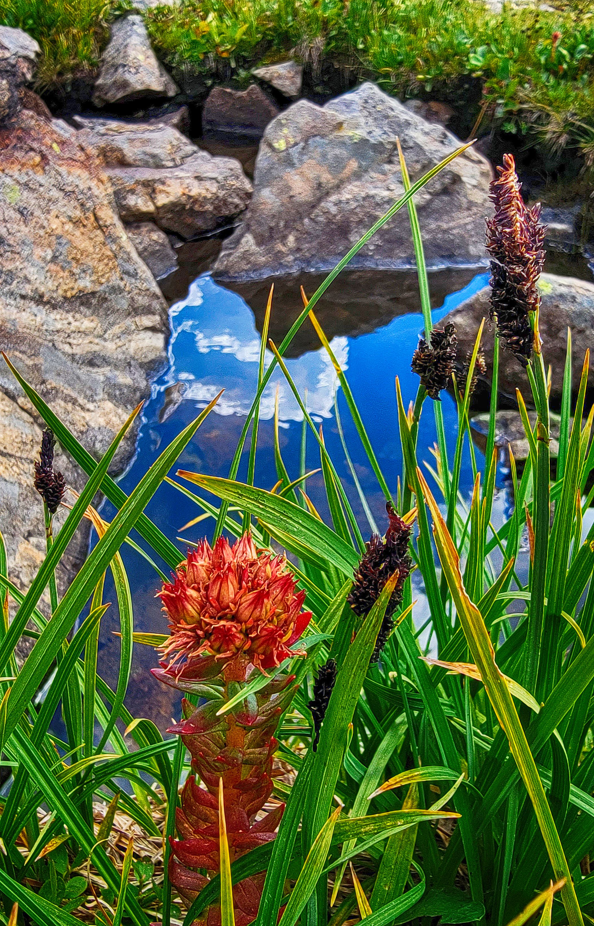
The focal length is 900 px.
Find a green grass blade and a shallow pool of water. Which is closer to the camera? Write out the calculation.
Green grass blade: at (315, 301), depth ≈ 28.7 cm
Shallow pool of water: at (233, 367), depth ≈ 60.7 cm
Comparison: 28.7 < 60.7
Closer: green grass blade
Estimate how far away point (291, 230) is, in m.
0.734
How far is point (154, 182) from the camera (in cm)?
72.3
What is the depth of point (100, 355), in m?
0.564
